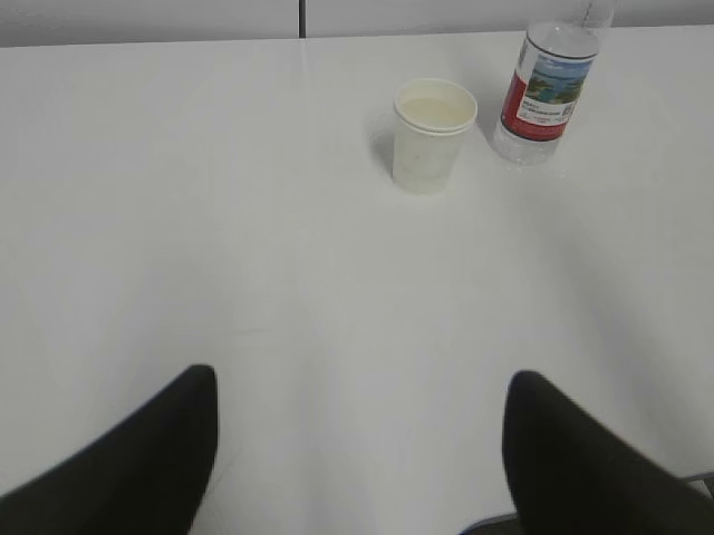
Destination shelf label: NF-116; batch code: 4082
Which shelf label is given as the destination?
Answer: The destination shelf label is NF-116.
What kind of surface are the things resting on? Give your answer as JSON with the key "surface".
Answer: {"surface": "a smooth white tabletop"}
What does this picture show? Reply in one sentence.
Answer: A white cup and a clear plastic bottle with a colourful label stand near the far edge of a white table, with two dark gripper fingers in the foreground.
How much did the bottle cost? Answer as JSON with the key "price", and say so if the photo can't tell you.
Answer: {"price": "can't tell from the photo"}
depth from camera for the cup at (430, 135)
Answer: 44.7cm
